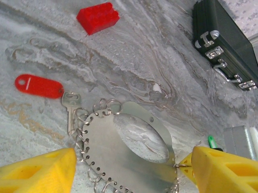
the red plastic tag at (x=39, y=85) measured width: 22 millimeters
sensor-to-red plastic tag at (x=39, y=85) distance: 174 millimeters
